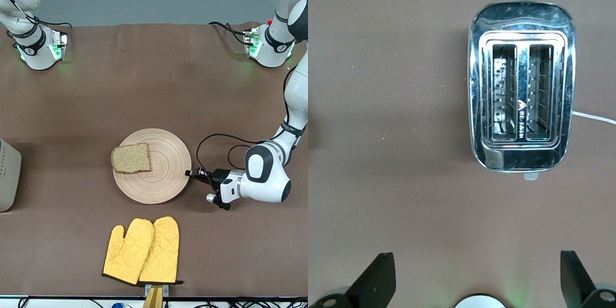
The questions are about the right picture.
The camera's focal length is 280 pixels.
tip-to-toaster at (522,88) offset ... right 50 mm; up 127 mm; forward 262 mm
